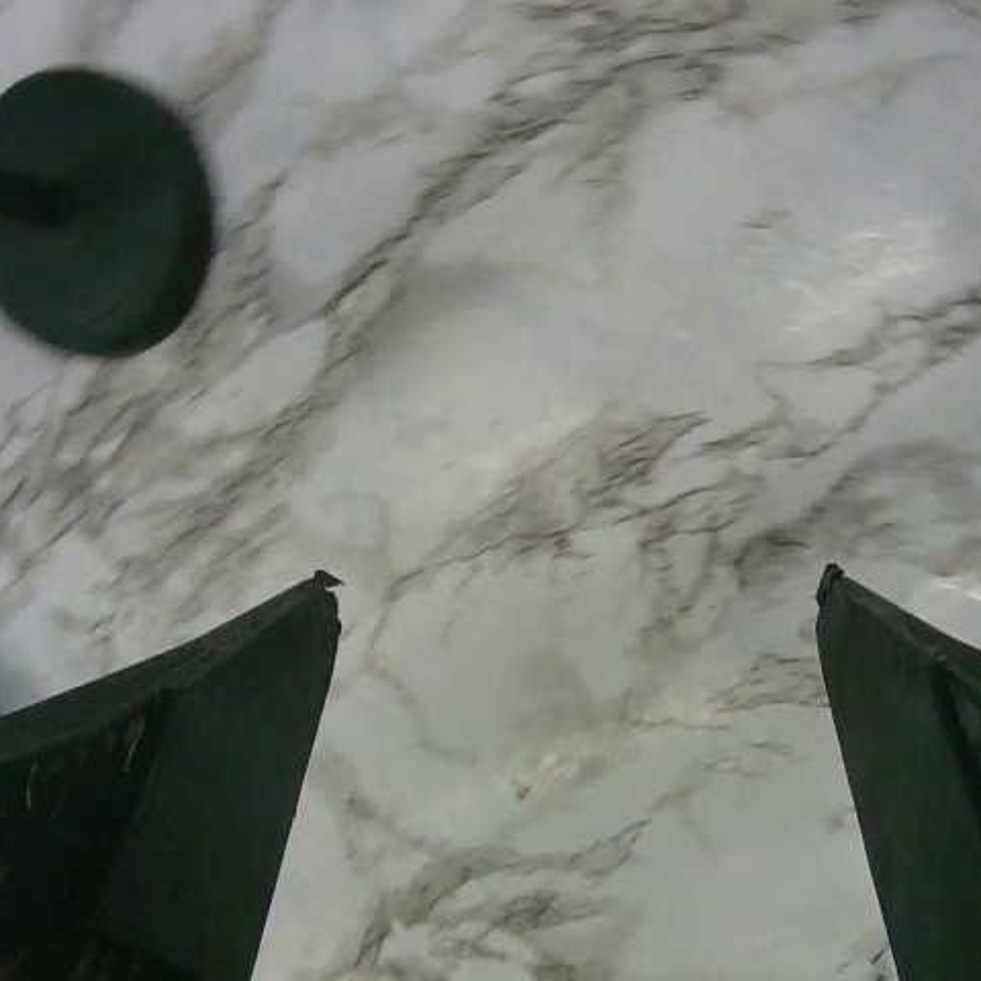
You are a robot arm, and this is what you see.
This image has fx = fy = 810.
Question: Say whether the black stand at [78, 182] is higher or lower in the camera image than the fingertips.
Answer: Higher

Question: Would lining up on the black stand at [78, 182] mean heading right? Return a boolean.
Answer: False

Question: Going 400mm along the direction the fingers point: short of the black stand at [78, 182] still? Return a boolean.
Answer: False

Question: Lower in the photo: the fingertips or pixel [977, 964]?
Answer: Pixel [977, 964]

